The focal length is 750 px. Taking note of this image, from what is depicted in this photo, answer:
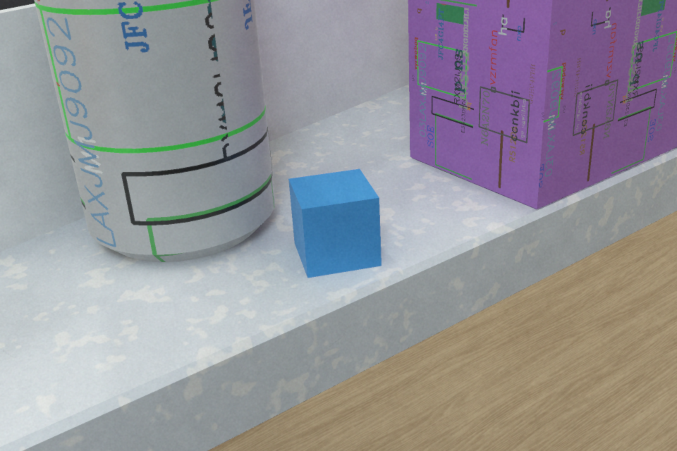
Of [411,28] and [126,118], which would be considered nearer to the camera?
[126,118]

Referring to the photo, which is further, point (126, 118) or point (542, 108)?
point (542, 108)

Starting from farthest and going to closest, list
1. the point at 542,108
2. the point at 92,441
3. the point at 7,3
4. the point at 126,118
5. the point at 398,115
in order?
the point at 398,115 → the point at 7,3 → the point at 542,108 → the point at 126,118 → the point at 92,441

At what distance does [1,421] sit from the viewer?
175mm

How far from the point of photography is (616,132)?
0.268m

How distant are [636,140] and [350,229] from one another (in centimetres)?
12.6

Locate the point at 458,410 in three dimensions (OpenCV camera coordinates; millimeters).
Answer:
(230, 356, 1439)

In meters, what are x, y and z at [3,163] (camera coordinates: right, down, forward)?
(-0.109, -0.020, 0.243)

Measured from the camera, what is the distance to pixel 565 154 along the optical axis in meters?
0.254

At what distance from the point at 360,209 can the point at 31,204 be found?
0.116m

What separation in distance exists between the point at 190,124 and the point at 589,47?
0.130m

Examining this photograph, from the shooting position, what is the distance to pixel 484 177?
0.272 metres

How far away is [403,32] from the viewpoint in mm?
381

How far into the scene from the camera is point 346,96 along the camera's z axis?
36.1cm

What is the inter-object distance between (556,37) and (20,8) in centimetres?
16.8

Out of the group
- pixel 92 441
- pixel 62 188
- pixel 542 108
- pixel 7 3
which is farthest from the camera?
pixel 7 3

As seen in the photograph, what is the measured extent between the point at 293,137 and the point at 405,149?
53mm

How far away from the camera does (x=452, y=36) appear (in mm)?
263

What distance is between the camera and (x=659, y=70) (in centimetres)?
27.1

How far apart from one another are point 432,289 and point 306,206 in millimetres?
50

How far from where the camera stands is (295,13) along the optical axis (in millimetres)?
322

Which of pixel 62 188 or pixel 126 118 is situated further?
pixel 62 188

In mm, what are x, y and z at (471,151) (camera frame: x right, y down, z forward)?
(49, -27, 273)
